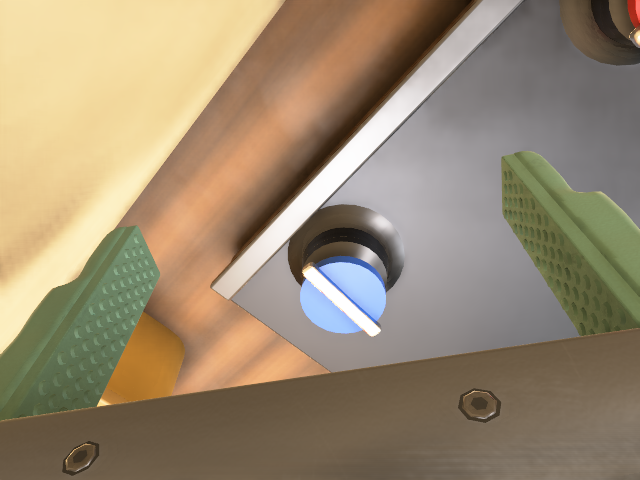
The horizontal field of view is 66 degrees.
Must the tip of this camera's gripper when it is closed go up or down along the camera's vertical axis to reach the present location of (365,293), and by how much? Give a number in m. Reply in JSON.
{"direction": "down", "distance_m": 0.032}

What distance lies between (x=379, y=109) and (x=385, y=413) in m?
0.192

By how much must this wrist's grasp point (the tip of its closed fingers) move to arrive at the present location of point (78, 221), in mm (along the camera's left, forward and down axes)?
(84, 19, 0)

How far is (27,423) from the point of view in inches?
2.77

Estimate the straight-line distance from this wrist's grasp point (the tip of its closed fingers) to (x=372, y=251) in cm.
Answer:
9.7

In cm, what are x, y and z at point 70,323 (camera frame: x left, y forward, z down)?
(5.8, 11.4, 1.9)

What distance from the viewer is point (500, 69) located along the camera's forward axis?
0.724ft

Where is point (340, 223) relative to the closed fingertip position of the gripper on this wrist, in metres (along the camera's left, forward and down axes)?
(-0.011, 0.103, -0.002)

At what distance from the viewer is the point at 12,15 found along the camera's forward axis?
4.7cm

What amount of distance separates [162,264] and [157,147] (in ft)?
0.436

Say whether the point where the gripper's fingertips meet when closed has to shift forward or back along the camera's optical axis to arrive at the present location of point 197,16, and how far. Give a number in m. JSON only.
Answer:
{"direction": "back", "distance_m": 0.040}

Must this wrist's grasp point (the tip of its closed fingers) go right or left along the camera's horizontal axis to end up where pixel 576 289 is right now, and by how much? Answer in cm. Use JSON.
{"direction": "right", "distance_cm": 5.4}

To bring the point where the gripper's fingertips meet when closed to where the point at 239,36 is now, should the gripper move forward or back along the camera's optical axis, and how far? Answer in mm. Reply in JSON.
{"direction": "forward", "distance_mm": 44}

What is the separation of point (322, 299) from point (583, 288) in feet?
0.492

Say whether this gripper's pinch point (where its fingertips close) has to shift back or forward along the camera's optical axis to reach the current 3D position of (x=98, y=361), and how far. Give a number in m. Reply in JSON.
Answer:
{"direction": "back", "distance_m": 0.031}

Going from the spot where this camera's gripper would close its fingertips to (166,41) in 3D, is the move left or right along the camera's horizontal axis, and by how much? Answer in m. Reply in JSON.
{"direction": "left", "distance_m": 0.032}

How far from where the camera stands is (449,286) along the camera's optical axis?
27.6 cm

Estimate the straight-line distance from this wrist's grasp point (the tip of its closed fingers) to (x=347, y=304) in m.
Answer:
0.091

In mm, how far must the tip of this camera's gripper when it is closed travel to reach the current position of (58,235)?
83

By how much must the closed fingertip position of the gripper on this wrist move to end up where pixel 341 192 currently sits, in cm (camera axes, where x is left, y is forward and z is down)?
(-1.2, 10.2, -1.8)
